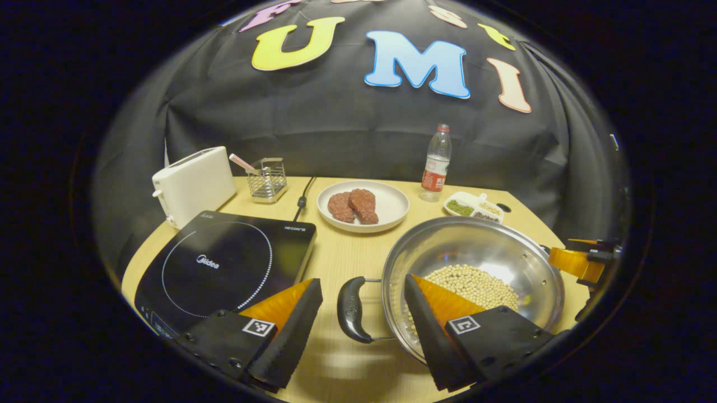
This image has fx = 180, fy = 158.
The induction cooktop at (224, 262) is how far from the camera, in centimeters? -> 18.7
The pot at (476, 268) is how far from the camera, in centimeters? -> 23.6
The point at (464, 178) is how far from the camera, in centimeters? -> 56.5
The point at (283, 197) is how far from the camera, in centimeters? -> 47.9
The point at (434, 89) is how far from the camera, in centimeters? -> 42.3
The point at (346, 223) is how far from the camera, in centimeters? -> 33.6
